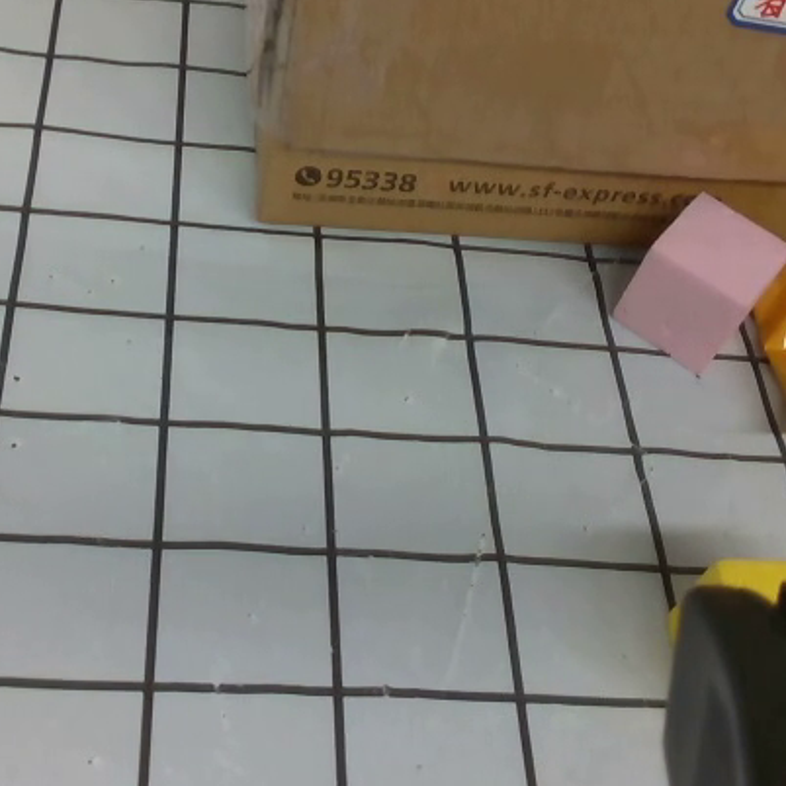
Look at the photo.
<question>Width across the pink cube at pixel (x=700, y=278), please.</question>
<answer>It measures about 1.4 inches.</answer>
